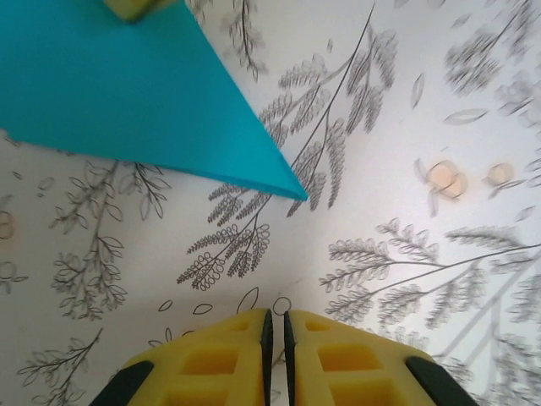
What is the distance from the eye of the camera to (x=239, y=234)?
0.356 feet

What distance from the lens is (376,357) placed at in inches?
2.50

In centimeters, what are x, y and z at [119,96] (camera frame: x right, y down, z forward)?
(-5.0, -3.5, 10.7)

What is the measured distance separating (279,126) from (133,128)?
47mm

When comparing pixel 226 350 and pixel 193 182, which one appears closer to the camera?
pixel 226 350

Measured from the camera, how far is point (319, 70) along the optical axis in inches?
4.32

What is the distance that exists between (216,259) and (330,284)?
0.04 m

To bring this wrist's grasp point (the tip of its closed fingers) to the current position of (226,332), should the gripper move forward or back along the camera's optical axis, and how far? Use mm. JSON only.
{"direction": "back", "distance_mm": 19}

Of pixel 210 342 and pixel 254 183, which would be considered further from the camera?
pixel 254 183

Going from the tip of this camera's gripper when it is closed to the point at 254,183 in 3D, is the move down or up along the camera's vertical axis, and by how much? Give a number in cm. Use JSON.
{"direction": "up", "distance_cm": 4.1}

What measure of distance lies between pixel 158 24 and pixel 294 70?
0.155 ft

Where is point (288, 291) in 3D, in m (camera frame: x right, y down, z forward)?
(0.005, 0.029, 0.109)

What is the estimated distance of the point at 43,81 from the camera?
10.6 cm

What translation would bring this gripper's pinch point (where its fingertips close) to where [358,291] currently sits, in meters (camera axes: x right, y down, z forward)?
(0.027, -0.005, 0.016)

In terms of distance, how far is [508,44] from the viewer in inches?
4.40

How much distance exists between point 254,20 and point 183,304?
9.7cm

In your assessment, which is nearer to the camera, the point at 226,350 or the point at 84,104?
the point at 226,350

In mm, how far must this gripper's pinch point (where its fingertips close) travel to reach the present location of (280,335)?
17

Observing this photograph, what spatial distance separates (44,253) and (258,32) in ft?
0.33

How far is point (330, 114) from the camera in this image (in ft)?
0.36

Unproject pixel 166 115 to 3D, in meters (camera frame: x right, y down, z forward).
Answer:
(-0.035, -0.029, 0.107)

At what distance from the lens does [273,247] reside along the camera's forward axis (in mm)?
109

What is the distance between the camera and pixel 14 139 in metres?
0.11

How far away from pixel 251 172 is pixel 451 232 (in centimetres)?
7.1

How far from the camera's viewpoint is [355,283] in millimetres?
110
